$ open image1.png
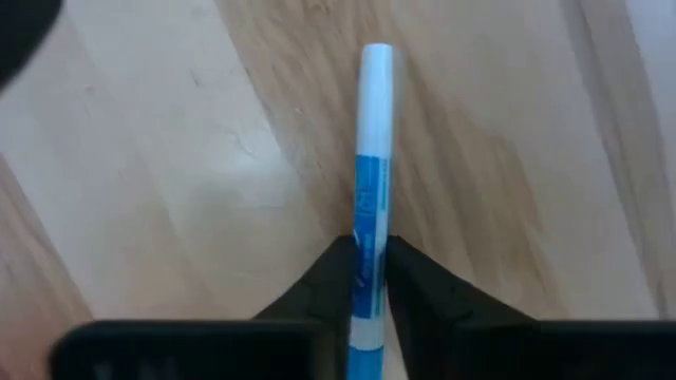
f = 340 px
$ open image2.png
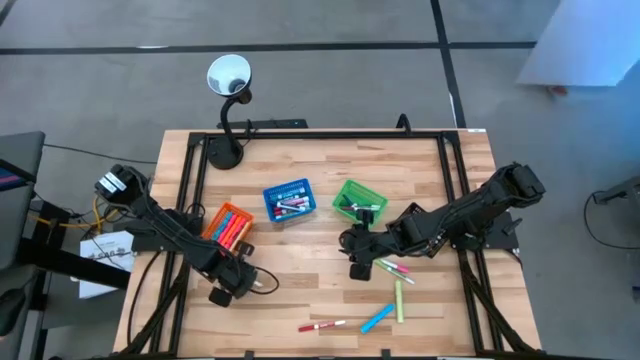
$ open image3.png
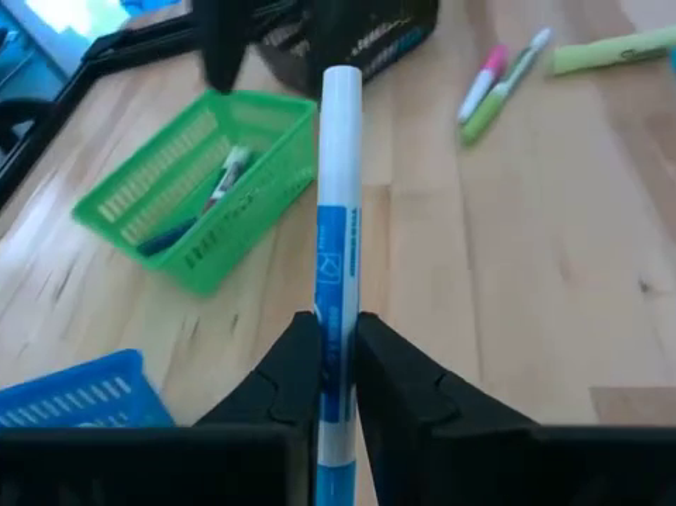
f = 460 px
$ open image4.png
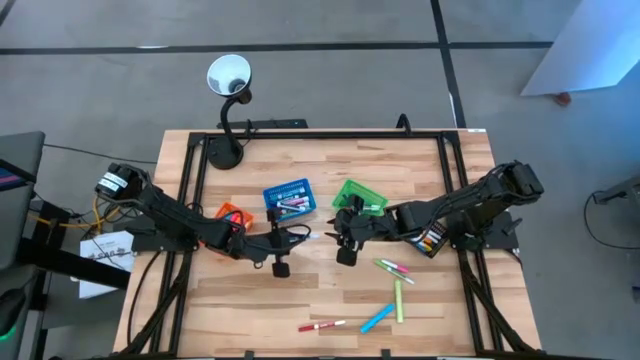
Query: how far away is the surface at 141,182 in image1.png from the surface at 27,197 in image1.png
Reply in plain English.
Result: A straight line from the surface at 27,197 in image1.png to the surface at 141,182 in image1.png would be 4.0 cm long.
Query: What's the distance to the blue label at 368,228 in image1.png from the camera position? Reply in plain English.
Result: The estimated depth of the blue label at 368,228 in image1.png from the camera is 9.1 cm.
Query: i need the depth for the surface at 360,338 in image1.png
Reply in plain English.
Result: The distance between the lens and the surface at 360,338 in image1.png is 9.5 cm.
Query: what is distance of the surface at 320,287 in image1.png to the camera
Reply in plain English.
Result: From the lens, the surface at 320,287 in image1.png is about 7.0 cm away.
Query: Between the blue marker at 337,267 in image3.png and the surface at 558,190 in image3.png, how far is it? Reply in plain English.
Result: The actual distance between the surface at 558,190 in image3.png and the blue marker at 337,267 in image3.png is close to 22.3 cm.
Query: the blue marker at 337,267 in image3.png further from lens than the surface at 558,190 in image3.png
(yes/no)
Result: no
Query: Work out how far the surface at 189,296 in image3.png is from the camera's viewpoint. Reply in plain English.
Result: The depth of the surface at 189,296 in image3.png is 29.7 cm.
